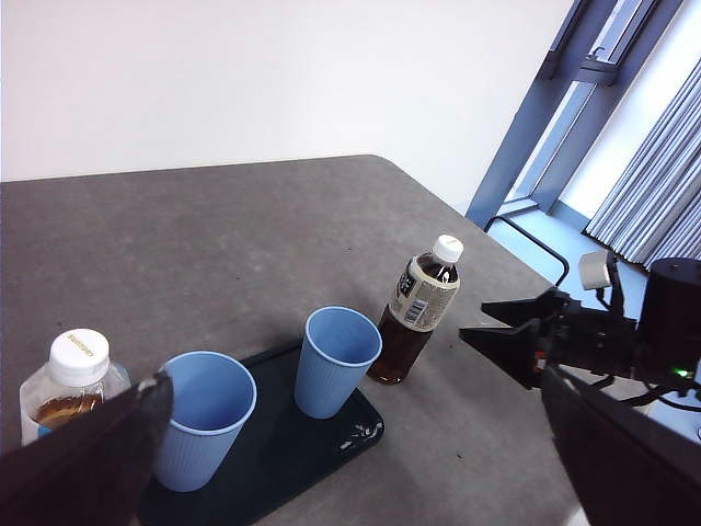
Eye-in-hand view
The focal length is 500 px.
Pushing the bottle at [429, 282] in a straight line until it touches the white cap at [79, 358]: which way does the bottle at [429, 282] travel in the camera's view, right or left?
left

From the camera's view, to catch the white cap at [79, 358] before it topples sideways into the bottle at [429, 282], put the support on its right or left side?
right

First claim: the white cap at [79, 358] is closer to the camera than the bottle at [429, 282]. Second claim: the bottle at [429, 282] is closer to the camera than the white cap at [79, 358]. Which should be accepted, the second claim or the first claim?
the first claim

